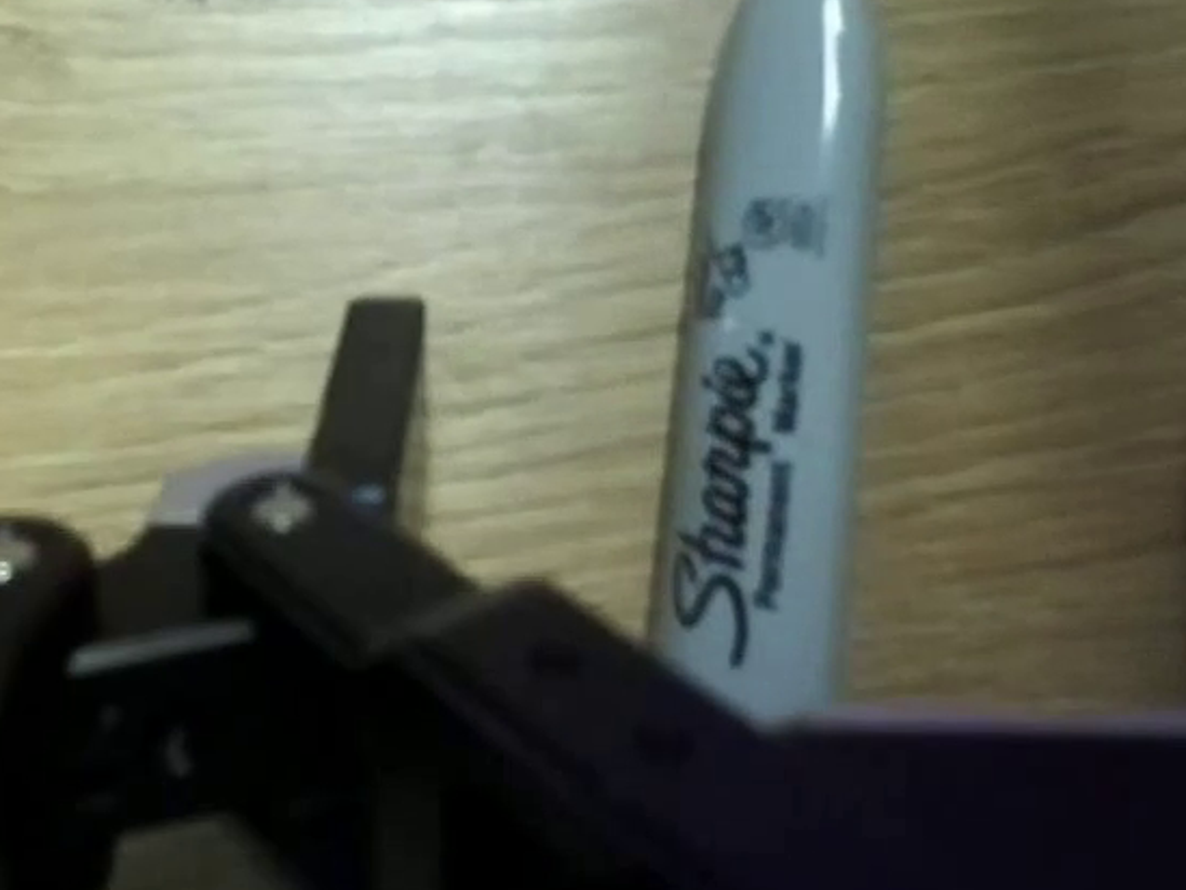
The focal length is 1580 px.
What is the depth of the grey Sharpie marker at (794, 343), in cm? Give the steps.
True span ≈ 1.9 cm
Edges: (682, 335), (863, 348)
Span in pixels = √((863 - 682)² + (348 - 335)²) = 181 px
Distance from the camera = focal length × true span / span in pixels = 1580 × 1.9 / 181 = 16.6 cm
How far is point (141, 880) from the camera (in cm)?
16.5
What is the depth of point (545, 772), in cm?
8.3
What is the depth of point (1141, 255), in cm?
17.8
